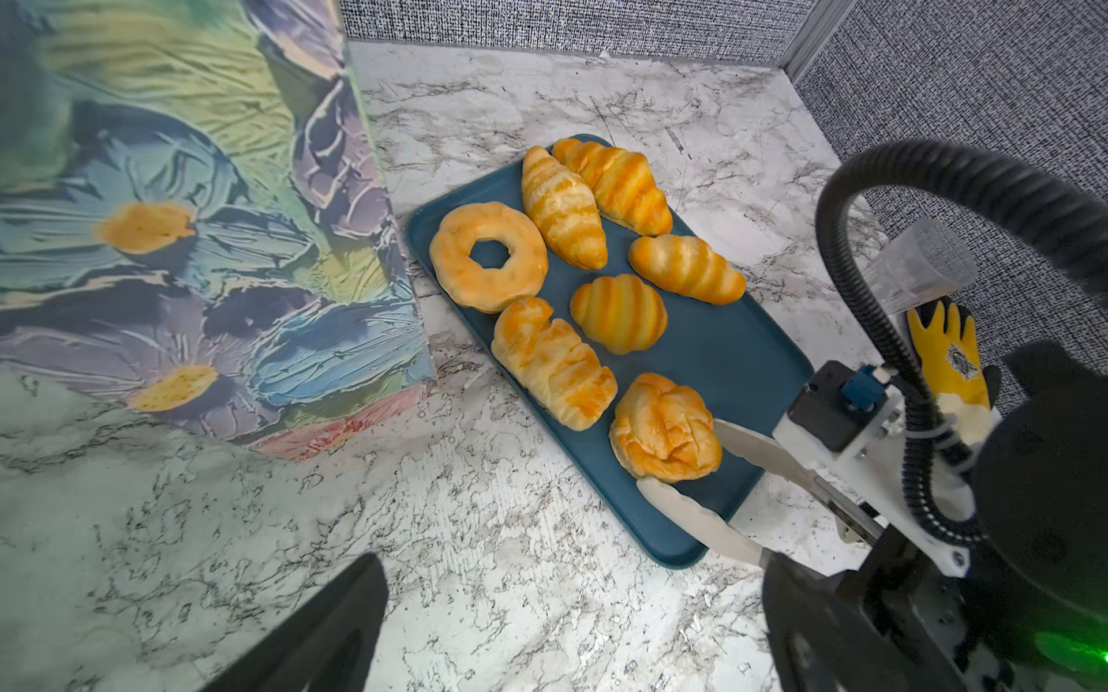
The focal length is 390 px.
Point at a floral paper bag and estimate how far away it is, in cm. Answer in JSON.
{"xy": [179, 209], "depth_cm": 10.8}
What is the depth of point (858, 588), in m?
0.187
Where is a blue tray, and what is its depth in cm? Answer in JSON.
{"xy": [737, 359], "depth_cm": 40.2}
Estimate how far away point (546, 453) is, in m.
0.323
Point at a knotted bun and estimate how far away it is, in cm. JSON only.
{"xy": [665, 428], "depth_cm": 30.2}
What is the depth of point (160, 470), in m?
0.255
